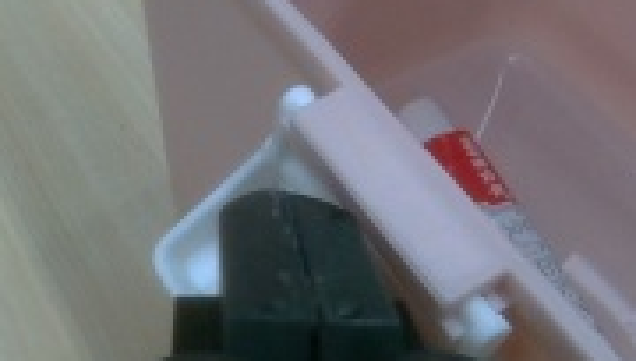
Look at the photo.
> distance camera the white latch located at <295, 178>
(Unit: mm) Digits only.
92
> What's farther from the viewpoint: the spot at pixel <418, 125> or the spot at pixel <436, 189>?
spot at pixel <418, 125>
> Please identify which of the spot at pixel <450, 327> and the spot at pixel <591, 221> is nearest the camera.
spot at pixel <450, 327>
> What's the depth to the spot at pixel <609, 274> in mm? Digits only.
241
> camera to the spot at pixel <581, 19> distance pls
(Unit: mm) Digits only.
272
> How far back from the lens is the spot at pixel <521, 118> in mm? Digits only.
274
